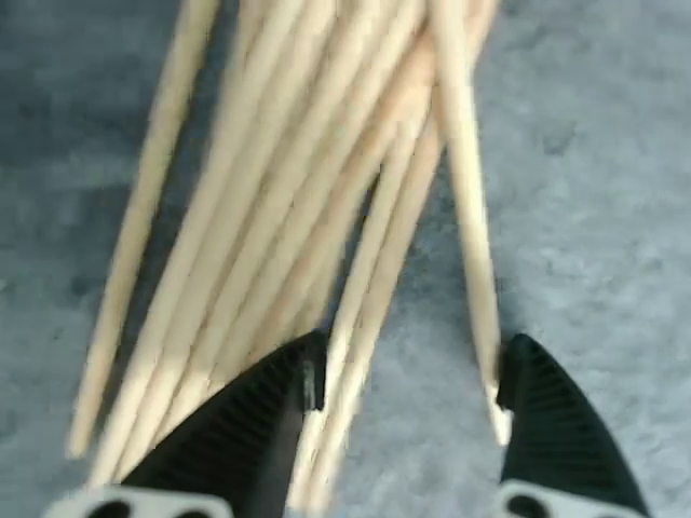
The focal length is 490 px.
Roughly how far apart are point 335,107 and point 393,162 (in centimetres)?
1.7

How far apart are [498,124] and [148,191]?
7.5 cm

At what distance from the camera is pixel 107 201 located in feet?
0.341

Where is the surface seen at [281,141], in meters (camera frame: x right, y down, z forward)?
(-0.016, -0.025, 0.102)

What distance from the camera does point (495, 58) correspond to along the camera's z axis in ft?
0.326

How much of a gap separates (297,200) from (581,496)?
2.96 inches

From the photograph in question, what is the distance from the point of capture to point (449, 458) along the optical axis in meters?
0.127

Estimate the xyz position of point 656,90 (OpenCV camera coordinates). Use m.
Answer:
(0.063, -0.036, 0.103)

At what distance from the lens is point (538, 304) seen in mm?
116

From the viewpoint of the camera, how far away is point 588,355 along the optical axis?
0.394ft

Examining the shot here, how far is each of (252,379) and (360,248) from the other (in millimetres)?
36

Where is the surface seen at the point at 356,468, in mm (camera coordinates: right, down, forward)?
(0, 54, 126)

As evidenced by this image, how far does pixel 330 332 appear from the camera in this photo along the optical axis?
4.63 inches

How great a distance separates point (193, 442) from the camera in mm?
88

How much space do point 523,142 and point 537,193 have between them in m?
0.012

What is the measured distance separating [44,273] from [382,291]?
2.96 inches

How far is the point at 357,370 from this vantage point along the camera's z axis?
0.117m

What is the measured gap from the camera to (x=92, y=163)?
0.101 m
